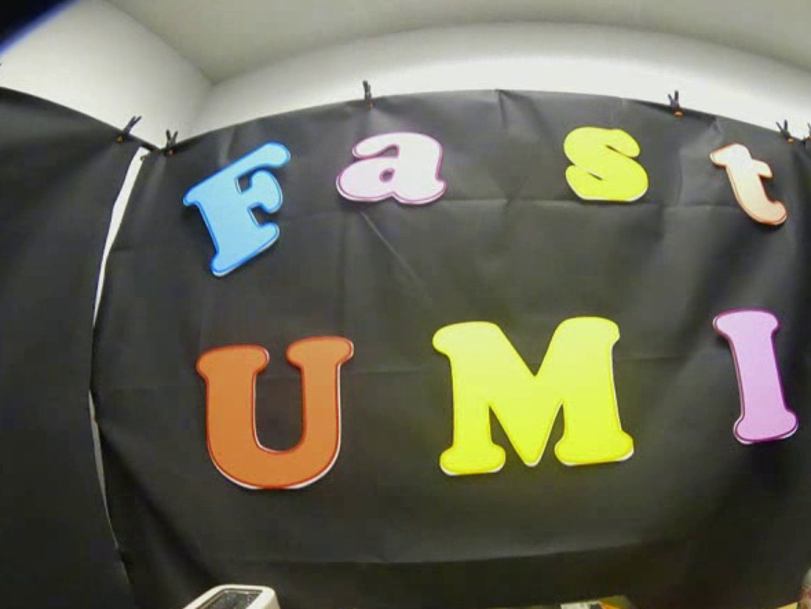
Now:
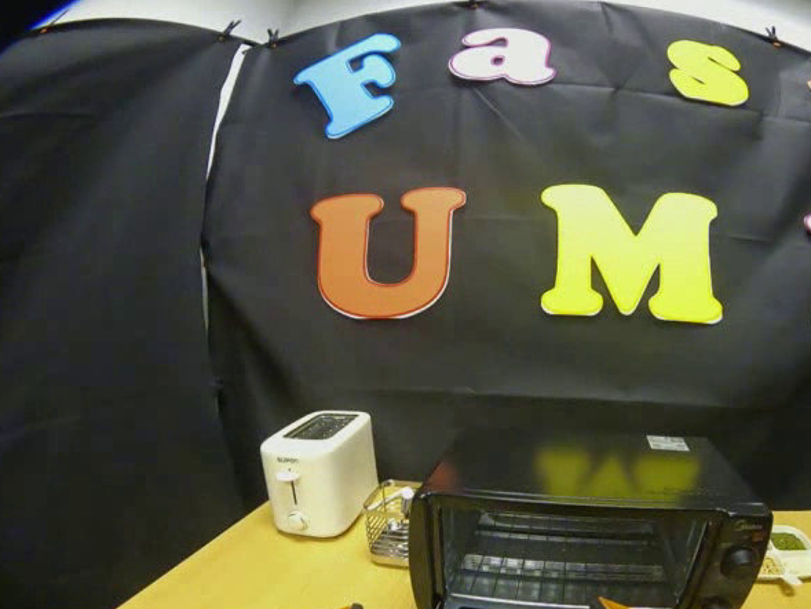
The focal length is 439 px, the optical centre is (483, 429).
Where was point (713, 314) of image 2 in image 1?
[624, 450]
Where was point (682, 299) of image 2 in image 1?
[589, 439]
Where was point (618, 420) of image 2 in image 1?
[534, 577]
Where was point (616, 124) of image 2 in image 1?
[509, 243]
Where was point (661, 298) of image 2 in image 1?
[567, 442]
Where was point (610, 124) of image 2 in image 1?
[503, 244]
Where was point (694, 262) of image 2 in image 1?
[599, 396]
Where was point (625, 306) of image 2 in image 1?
[530, 457]
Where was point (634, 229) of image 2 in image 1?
[532, 368]
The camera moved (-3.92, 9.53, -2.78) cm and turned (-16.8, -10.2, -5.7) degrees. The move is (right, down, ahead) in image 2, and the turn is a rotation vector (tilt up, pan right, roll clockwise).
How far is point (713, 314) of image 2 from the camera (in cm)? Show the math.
Same point in image 1: (624, 450)
Lens distortion: too large to triangulate
Estimated depth ≈ 68.3 cm
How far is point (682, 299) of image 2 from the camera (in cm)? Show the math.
Same point in image 1: (589, 439)
Lens distortion: too large to triangulate
Estimated depth ≈ 68.7 cm
